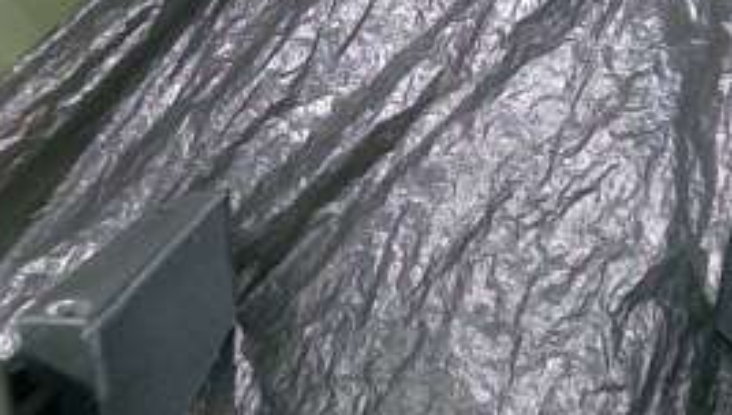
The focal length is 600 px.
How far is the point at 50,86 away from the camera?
12.2cm

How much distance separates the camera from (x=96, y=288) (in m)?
0.066

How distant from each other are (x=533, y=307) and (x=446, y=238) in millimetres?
20

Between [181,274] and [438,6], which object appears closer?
[181,274]

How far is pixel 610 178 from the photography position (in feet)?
0.368

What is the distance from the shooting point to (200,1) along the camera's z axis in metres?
0.136

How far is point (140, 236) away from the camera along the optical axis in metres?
0.077

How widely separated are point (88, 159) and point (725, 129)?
0.419 ft

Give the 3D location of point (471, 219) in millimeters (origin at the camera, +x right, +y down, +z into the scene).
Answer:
(20, 2, 111)

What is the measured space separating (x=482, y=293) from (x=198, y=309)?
5.0cm

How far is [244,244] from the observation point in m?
0.116

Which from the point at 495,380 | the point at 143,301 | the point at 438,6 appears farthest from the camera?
the point at 438,6

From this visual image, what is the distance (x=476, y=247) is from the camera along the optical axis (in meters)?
0.109

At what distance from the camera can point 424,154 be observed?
0.386 feet

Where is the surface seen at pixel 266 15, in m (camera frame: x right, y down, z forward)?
(-0.022, -0.043, 0.134)

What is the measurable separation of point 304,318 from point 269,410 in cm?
1.6

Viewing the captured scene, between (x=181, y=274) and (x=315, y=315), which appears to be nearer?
(x=181, y=274)

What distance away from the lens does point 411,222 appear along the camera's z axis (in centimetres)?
11.2

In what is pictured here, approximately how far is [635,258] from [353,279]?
5.2cm

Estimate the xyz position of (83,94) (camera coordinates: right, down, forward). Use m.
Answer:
(-0.057, -0.023, 0.125)

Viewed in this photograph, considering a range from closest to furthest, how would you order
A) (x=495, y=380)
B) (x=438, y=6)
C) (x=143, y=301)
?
(x=143, y=301), (x=495, y=380), (x=438, y=6)

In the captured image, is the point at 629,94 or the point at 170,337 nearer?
the point at 170,337

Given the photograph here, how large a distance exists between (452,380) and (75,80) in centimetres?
9.4
